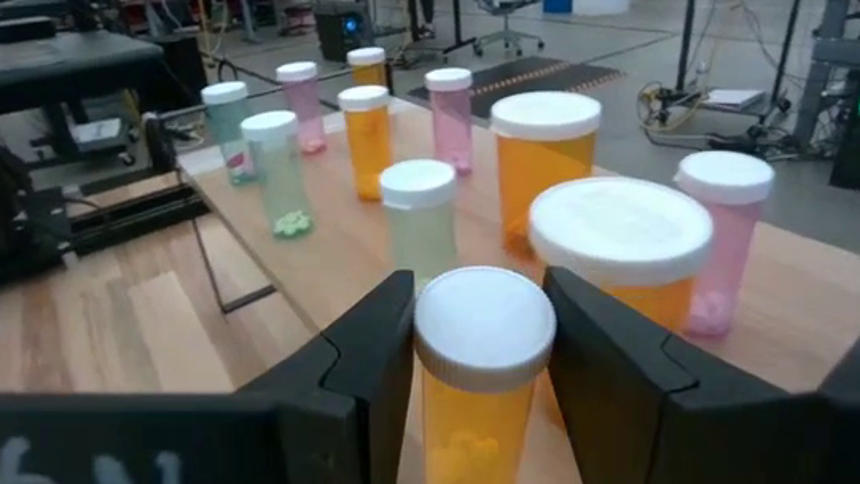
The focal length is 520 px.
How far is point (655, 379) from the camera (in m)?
0.062
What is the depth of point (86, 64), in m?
0.862
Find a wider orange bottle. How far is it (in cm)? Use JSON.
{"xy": [620, 257], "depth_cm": 12.3}
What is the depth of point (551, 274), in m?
0.100
